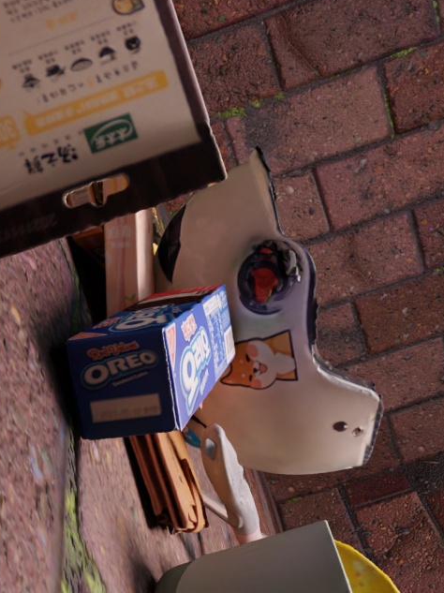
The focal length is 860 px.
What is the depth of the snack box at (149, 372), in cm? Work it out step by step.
Opposite edges: (70, 377), (234, 351)
Physical size ~ 10.2 cm
Apparent size = sqrt((234 - 70)**2 + (377 - 351)**2) = 166 px
Depth = focal length * physical size / apparent size = 860 * 10.2 / 166 = 52.8 cm
